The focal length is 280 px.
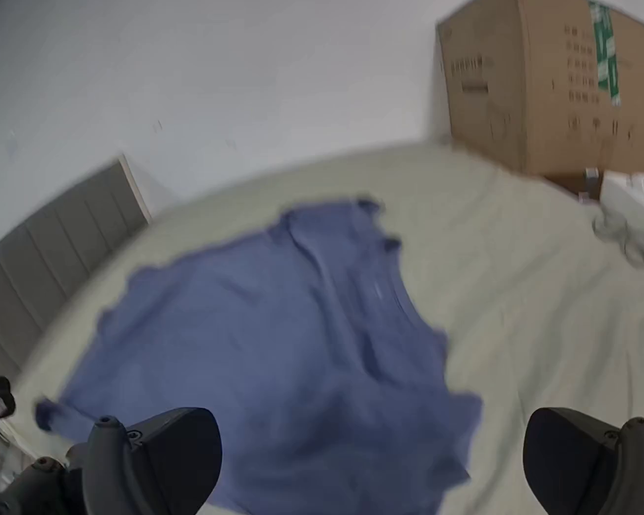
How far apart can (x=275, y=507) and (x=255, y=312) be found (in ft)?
0.803

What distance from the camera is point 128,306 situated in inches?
19.13

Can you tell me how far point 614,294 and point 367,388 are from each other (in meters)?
0.314

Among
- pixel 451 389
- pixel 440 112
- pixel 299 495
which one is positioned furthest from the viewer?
pixel 440 112

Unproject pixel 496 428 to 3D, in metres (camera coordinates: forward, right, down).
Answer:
(0.156, 0.130, 0.131)

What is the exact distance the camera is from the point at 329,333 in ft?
0.972

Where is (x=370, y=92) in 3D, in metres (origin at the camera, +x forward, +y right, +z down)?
(0.983, 0.167, -0.661)

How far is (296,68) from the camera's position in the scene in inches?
37.50

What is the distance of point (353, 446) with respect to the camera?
7.28 inches

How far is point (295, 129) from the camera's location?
42.89 inches

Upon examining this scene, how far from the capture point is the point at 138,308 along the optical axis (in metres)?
0.463

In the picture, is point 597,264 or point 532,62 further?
point 532,62

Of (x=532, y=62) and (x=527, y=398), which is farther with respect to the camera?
(x=532, y=62)

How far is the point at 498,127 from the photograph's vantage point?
0.602 meters

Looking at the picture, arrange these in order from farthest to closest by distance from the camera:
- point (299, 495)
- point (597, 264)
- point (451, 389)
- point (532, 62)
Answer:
point (532, 62) > point (597, 264) > point (451, 389) > point (299, 495)

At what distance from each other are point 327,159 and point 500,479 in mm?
1102

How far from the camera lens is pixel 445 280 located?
12.34 inches

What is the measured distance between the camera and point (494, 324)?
0.239 meters

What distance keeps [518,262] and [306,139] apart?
3.295 ft

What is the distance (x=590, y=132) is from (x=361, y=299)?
0.712 metres

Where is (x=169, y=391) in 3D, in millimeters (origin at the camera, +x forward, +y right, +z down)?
(272, -184, 148)

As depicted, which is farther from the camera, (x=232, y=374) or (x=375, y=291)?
(x=375, y=291)

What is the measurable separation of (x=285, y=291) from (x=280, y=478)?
9.56 inches
